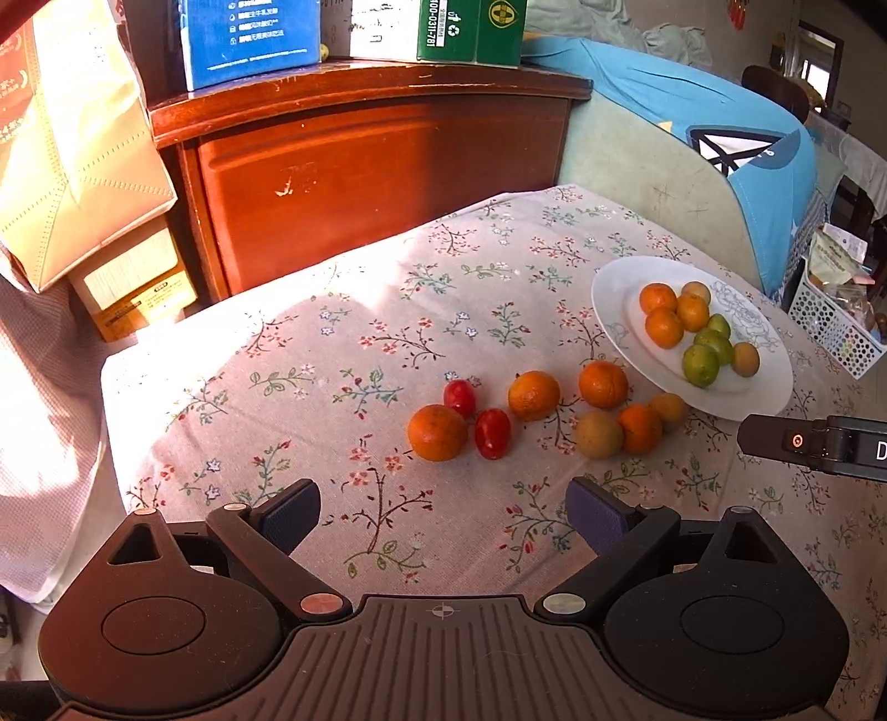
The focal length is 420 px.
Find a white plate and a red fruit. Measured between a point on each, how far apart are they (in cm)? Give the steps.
White plate: pixel (734, 396), depth: about 25.9 cm
Red fruit: pixel (494, 426), depth: about 22.2 cm
Difference across the image: about 19.4 cm
Depth difference = 25.9 - 22.2 = 3.7 cm
Distance = sqrt(difference across the image^2 + depth difference^2) = sqrt(19.4^2 + 3.7^2) = 19.7 cm
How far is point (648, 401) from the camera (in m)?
0.262
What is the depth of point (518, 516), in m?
0.203
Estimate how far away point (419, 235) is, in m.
0.384
